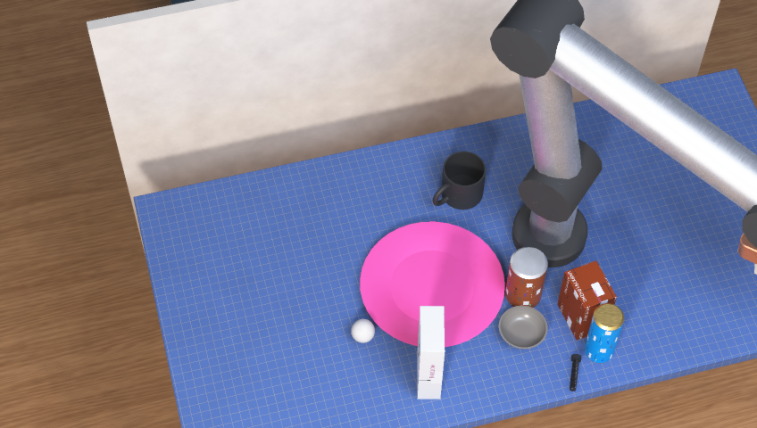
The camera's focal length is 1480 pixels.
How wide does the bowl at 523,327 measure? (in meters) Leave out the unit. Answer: 0.08
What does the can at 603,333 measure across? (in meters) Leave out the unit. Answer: 0.05
